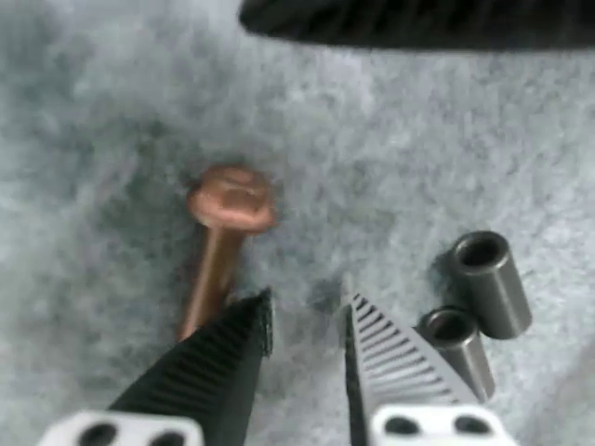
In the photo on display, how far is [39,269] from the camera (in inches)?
4.28

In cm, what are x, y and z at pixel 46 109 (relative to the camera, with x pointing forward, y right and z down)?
(9.3, -5.6, -2.5)

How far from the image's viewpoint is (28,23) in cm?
8.5

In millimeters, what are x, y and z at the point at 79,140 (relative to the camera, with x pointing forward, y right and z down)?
(97, -50, -19)

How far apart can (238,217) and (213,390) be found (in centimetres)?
3.9

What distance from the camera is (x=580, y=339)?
17.1 centimetres

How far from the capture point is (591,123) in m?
0.12

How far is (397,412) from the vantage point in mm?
75

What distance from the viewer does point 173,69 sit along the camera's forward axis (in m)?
0.10

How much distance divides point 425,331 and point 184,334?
79 millimetres

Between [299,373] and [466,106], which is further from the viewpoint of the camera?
[299,373]

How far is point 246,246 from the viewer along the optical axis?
4.68 inches

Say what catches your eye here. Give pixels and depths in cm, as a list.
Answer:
- grey worktop [112,93]: 9.4 cm
- copper bolt [220,252]: 10.8 cm

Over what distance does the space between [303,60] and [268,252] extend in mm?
53

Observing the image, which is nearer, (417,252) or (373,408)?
(373,408)

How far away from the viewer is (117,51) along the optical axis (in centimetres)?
9.1

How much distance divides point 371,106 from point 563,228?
0.08 m

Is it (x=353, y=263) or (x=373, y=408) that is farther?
(x=353, y=263)
